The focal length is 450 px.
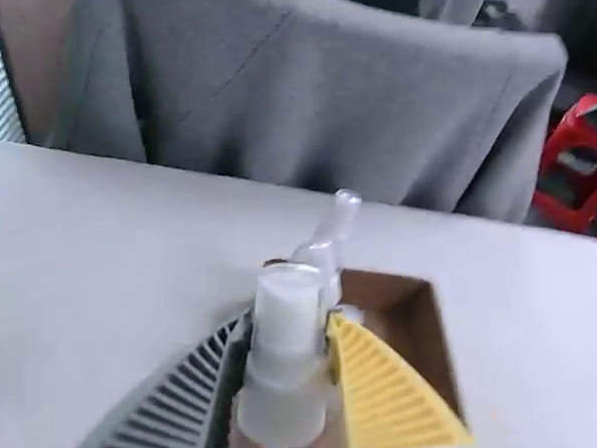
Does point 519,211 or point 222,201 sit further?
point 519,211

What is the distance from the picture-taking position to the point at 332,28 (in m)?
0.40

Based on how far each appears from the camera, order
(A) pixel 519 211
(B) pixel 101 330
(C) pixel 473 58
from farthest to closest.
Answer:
(A) pixel 519 211, (C) pixel 473 58, (B) pixel 101 330

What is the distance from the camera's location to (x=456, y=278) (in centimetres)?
44.7

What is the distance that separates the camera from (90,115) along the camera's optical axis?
1.596 feet

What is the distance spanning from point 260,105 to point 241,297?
0.655ft

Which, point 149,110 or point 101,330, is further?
point 149,110

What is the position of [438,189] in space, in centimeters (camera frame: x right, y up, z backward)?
(16.2, 3.9, -52.4)

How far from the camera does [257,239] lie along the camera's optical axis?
43.3 centimetres

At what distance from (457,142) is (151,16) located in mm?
328

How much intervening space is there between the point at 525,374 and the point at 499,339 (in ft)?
0.11

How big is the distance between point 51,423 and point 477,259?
1.307 ft

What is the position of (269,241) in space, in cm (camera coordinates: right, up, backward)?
(-2.7, -1.6, -43.4)

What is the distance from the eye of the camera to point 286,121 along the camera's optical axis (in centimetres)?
47.4

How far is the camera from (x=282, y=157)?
500 mm

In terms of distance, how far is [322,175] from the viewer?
51.6 cm

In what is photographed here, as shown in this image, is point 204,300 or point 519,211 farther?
point 519,211

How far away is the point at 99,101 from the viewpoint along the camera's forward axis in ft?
1.57

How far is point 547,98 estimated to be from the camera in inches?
17.96

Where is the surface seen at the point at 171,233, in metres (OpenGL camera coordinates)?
(-0.117, -0.008, -0.418)

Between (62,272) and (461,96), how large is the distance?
394 mm

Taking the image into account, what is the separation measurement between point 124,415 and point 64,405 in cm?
27.1

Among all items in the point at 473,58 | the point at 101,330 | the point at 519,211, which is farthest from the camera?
the point at 519,211
